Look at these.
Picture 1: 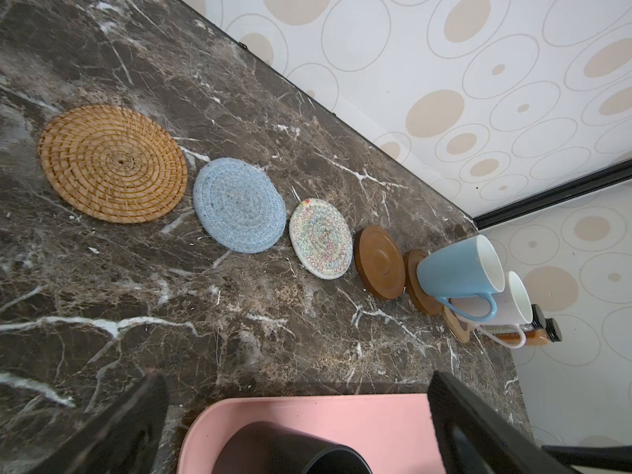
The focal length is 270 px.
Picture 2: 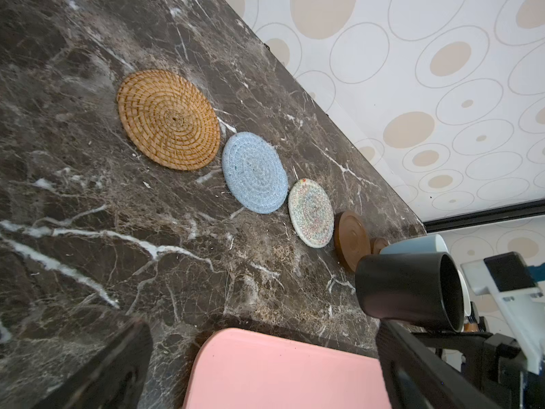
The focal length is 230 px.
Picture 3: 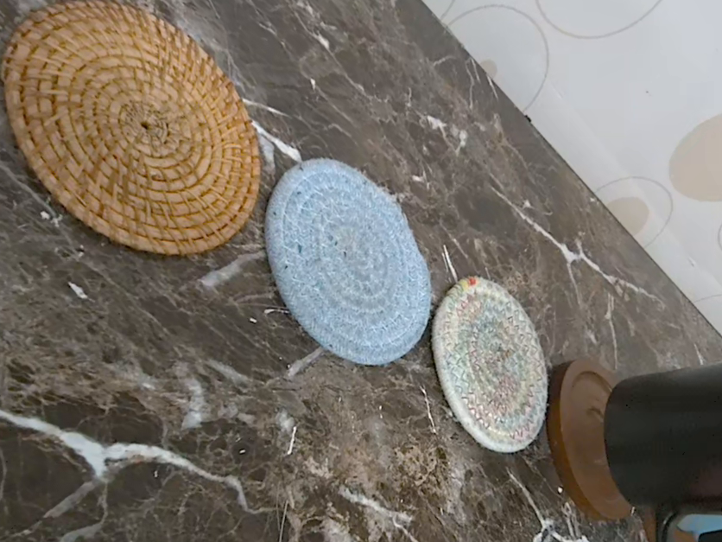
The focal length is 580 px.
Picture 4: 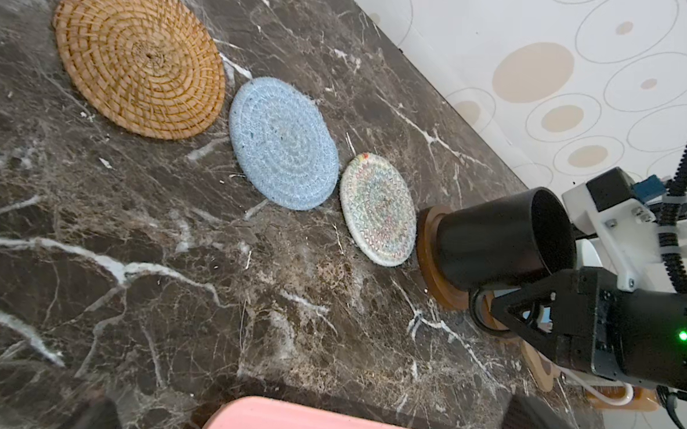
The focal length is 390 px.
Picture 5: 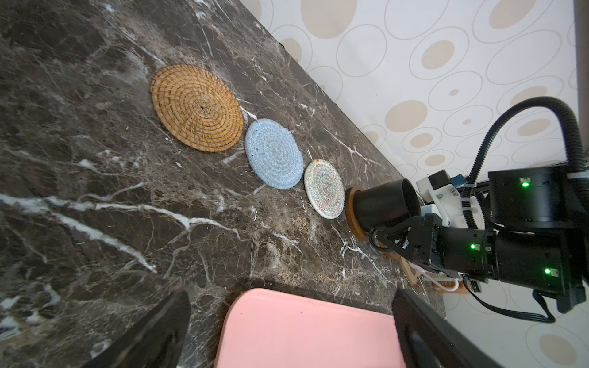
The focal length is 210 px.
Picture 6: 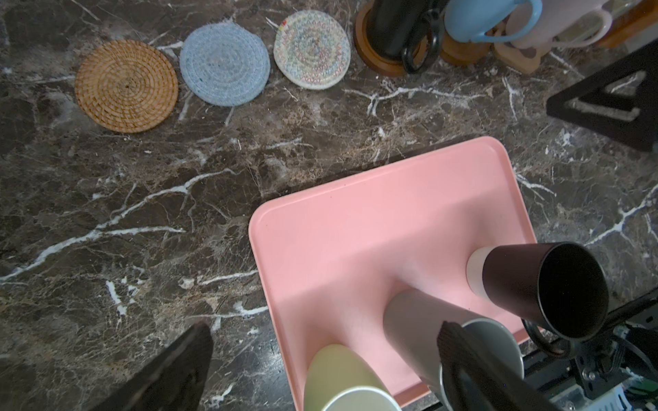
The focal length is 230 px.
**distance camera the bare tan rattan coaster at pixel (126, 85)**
272 millimetres.

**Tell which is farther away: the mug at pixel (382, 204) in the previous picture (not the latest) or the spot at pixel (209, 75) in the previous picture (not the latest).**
The mug at pixel (382, 204) in the previous picture (not the latest).

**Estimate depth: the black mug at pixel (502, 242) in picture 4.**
358 millimetres.

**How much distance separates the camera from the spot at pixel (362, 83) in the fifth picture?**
509 millimetres.

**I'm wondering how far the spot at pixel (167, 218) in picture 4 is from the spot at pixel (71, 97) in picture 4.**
81 millimetres.

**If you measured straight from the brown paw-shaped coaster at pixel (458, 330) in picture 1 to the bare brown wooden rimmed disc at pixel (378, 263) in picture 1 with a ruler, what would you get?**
232 millimetres.

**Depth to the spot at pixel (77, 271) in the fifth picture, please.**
150 millimetres.

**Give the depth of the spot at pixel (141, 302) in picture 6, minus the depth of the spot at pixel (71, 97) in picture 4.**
52 millimetres.

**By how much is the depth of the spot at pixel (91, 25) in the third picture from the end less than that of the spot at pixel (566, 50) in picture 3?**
302 millimetres.

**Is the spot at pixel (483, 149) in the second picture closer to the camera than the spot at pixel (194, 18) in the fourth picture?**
Nope.

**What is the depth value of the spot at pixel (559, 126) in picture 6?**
380 millimetres.

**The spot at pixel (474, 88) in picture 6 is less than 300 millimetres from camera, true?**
Nope.

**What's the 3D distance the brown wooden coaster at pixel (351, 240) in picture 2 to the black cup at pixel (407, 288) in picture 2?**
157 millimetres.

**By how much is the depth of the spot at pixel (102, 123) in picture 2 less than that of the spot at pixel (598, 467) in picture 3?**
197 millimetres.

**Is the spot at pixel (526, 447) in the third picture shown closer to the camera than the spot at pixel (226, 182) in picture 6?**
Nope.

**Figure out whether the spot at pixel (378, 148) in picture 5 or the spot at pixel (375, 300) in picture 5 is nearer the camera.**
The spot at pixel (375, 300) in picture 5.

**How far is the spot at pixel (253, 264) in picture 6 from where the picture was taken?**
278 millimetres.

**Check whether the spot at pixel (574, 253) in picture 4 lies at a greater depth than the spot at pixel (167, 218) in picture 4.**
Yep.

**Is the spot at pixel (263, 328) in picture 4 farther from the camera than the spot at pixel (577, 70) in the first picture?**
Nope.

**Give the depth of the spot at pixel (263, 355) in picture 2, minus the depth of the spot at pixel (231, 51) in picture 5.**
-71 millimetres.

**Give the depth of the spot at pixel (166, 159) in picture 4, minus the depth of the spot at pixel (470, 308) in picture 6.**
-82 millimetres.

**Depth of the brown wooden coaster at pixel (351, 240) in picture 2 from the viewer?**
420 millimetres.

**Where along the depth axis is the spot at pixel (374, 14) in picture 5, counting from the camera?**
397 millimetres.

